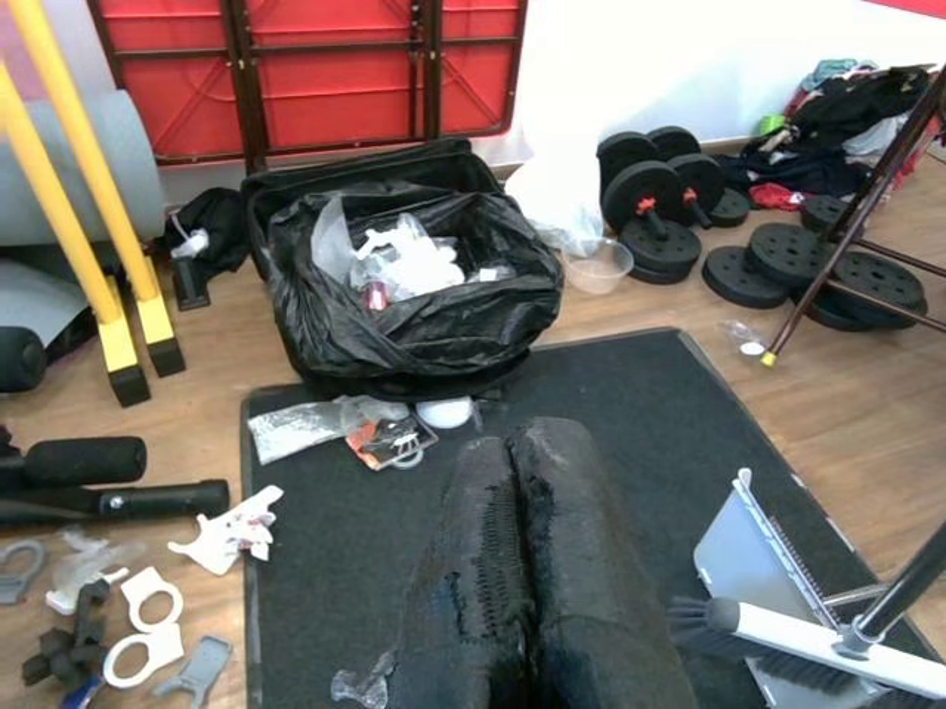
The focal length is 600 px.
Can you estimate how wide the black rubbish bag seen at x=445, y=343 actually is?
(1) 457mm
(2) 224mm

(1) 457mm

